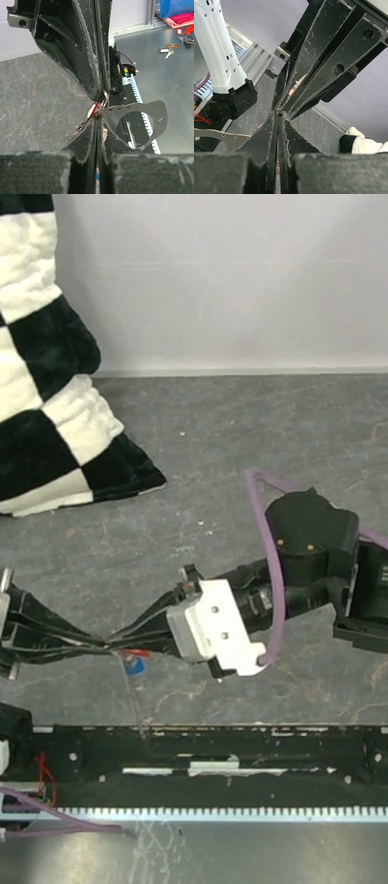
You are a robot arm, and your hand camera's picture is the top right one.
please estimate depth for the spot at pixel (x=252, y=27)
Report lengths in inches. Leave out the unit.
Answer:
27.9
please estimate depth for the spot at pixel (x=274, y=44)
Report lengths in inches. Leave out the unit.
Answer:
28.7
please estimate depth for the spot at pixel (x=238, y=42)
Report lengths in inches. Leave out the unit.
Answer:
27.8
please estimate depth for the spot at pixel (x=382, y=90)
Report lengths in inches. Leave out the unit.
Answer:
28.3
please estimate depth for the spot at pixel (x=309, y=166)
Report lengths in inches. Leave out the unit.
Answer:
1.3
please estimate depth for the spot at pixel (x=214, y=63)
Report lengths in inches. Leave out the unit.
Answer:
15.9
